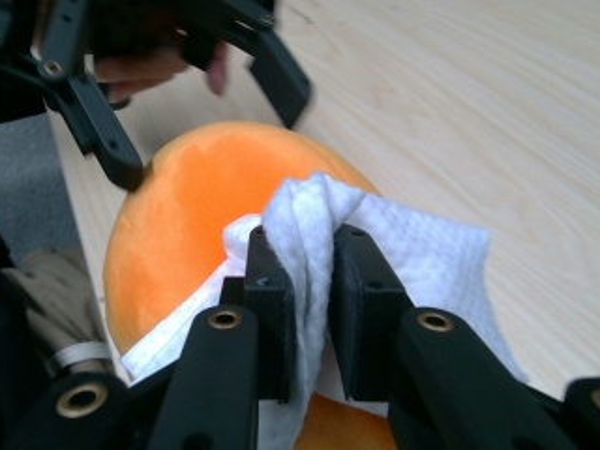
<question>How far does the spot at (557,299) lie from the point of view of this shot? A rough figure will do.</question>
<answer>Approx. 215 mm.</answer>
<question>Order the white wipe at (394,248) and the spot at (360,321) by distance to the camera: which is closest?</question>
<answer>The spot at (360,321).</answer>
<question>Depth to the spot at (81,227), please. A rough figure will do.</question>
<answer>Approx. 259 mm.</answer>
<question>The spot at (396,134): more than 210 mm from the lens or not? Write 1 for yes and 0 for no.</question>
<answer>1</answer>
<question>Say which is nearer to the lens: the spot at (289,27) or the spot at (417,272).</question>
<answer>The spot at (417,272).</answer>
